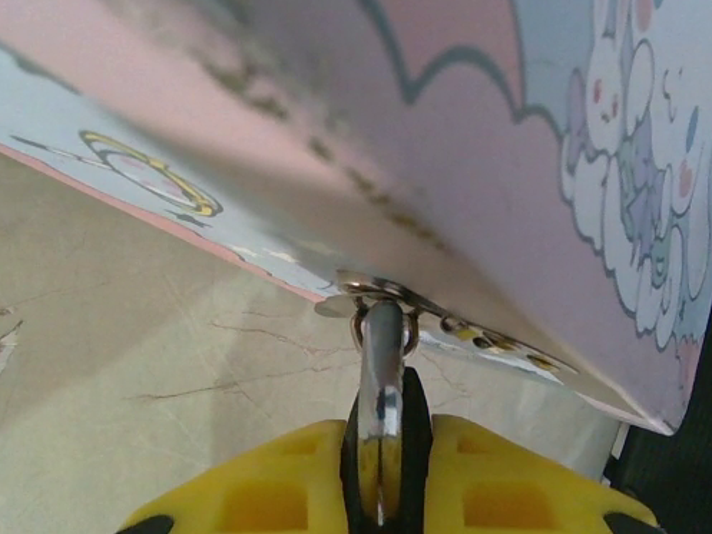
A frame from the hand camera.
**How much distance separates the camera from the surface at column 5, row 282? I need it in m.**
Roughly 0.101 m from the viewpoint.

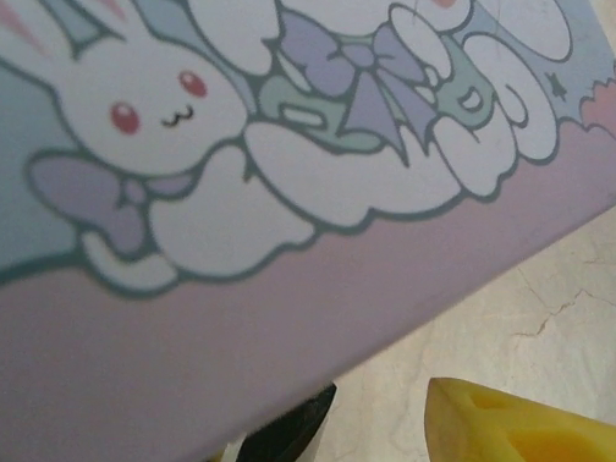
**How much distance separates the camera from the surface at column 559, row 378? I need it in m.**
Roughly 0.190 m from the viewpoint.

